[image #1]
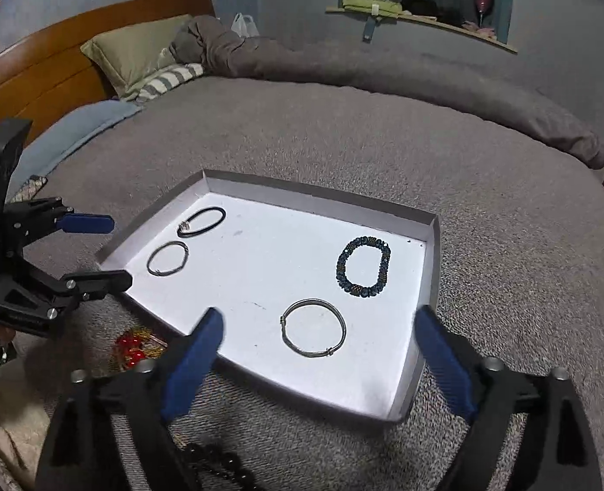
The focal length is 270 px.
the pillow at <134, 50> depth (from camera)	0.750 m.
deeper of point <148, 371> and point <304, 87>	Point <304, 87>.
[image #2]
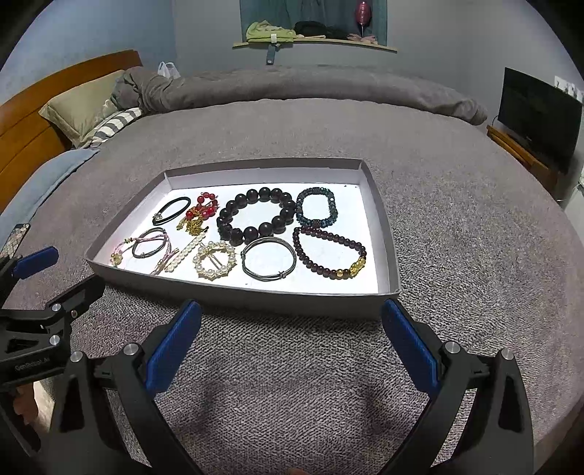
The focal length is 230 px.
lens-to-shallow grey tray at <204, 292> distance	0.143 m.
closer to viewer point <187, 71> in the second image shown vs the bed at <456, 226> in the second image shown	The bed at <456, 226> in the second image shown.
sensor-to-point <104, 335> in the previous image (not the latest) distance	0.189 m.
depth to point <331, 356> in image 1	0.176 m.
